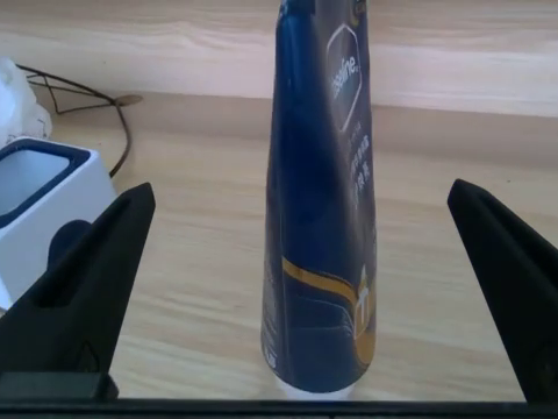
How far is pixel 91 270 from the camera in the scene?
0.09m

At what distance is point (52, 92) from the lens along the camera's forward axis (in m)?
0.60

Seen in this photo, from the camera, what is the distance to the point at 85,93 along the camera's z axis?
1.911ft

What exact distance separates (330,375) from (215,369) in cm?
9.1

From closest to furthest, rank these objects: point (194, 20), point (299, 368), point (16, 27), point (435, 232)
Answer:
point (299, 368)
point (435, 232)
point (194, 20)
point (16, 27)

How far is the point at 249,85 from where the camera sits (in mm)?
545

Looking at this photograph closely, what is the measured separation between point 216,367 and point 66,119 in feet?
1.53

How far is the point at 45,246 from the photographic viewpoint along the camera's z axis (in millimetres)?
264

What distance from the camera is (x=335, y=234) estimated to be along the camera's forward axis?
11.3cm

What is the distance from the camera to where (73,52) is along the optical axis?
0.60 metres

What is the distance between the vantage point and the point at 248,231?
31.7cm

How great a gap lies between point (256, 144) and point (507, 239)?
362 mm

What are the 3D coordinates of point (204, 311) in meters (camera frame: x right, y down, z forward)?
(-0.051, 0.069, 0.255)

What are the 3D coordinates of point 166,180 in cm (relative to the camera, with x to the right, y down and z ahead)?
(-11.5, -2.9, 38.8)

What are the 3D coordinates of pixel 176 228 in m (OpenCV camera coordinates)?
(-0.089, 0.017, 0.325)

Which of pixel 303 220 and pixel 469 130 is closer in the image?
pixel 303 220

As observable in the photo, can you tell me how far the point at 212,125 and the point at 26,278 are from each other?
11.49 inches

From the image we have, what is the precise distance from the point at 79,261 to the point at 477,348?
22.6cm

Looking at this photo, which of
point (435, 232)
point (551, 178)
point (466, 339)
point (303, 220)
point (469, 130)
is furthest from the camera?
point (469, 130)

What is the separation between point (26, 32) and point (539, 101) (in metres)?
0.74

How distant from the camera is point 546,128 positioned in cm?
43.0

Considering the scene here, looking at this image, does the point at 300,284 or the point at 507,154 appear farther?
the point at 507,154

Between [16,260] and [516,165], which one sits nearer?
[16,260]
